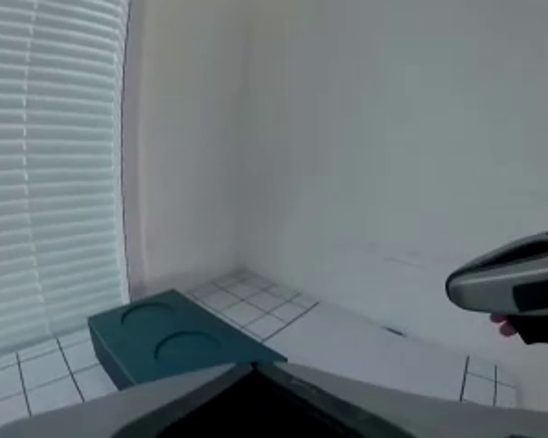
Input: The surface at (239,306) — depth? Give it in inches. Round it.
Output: 21 inches
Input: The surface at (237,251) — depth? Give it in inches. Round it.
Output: 26 inches
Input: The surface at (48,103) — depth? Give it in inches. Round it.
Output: 13 inches
